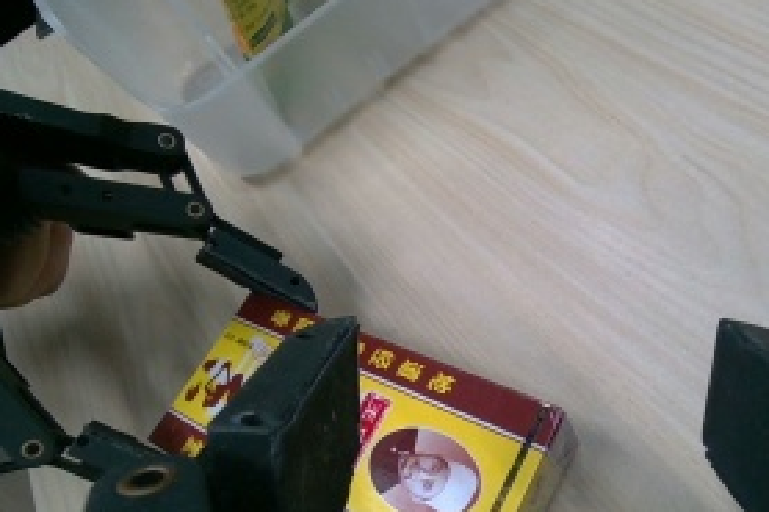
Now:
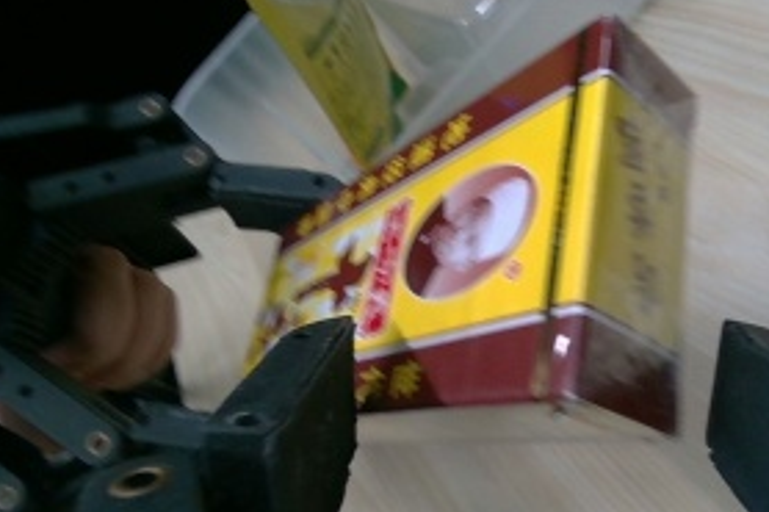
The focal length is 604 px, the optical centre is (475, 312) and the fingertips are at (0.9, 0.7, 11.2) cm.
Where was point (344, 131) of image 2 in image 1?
[231, 4]
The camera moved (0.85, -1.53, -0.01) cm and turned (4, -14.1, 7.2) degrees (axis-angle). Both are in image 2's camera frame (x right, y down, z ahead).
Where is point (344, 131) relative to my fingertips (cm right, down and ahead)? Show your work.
Same point in image 1: (231, 4)
Lens distortion: small
With the camera's turn undone = (231, 4) rotated by (-4, 14.1, -7.2) degrees = (366, 95)
Parallax in y = 95 - 131 = -36 px
Pixels from centre = 95 - 312 = -217 px
Depth = (focal length * move down - pixels from centre * move ahead) / parallax = (604 * (-1.53) - (-217) * (-0.01)) / (-36) = (-924.12 - 2.17) / (-36) = -926.29 / (-36) = 25.7 cm
Right of the camera = (x - centre x) * depth / focal length = (344 - 475) * 25.7 / 604 = -5.6 cm
Down from the camera = (y - centre y) * depth / focal length = (131 - 312) * 25.7 / 604 = -7.7 cm
Offset = (right, down, depth) - fingertips = (-5.6, -7.7, 25.7) - (0.9, 0.7, 11.2) = (-6.5, -8.4, 14.5) cm
Between the fingers? no
